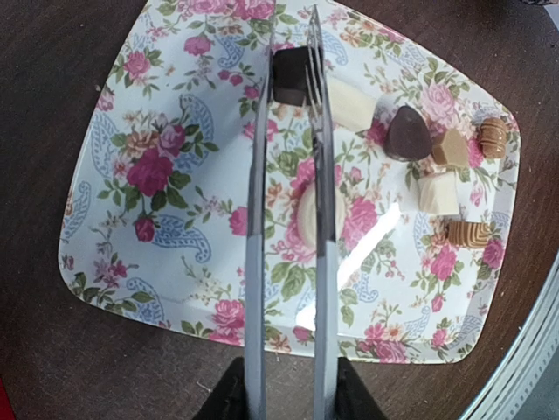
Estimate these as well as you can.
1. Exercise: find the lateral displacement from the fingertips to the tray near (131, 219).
left 86 millimetres
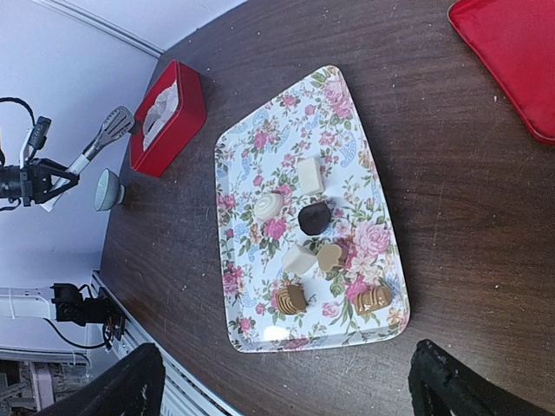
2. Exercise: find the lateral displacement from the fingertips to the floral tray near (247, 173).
left 47 millimetres
